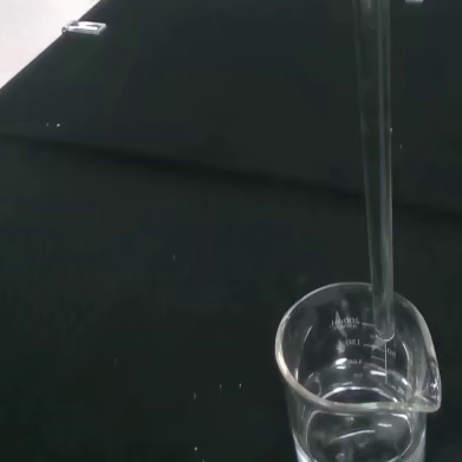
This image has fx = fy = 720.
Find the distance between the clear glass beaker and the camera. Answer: Around 370 mm
